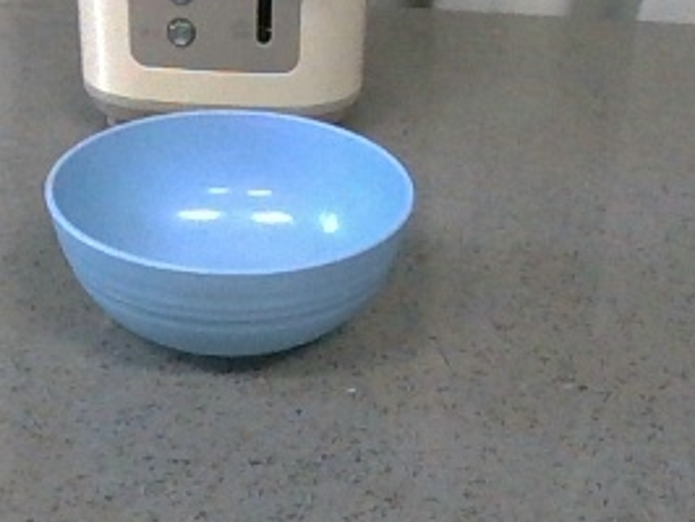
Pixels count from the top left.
Prompt: Which of point <134, 510> and point <568, 277> is at the front, depth-wise?
1. point <568, 277>
2. point <134, 510>
Response: 2. point <134, 510>

Prompt: Which has more distance from the camera: point <325, 14> or point <638, 439>?
1. point <638, 439>
2. point <325, 14>
Response: 2. point <325, 14>

Prompt: Checking: how far is point <568, 277> from point <325, 14>?
1. 89mm
2. 179mm
Response: 2. 179mm

Prompt: Not the pixel distance, the real one: how far is point <468, 223> from point <134, 510>?
1. 410mm
2. 246mm
Response: 2. 246mm

Prompt: Which object has the greater depth, point <468, 223> or point <620, 364>?
1. point <620, 364>
2. point <468, 223>
Response: 2. point <468, 223>

Prompt: what is distance of point <442, 272> to the camera
1. 733mm
2. 453mm
Response: 2. 453mm

Prompt: Compute the norm of the vector from point <638, 439> to point <442, 272>.
1. 216mm
2. 126mm
Response: 2. 126mm

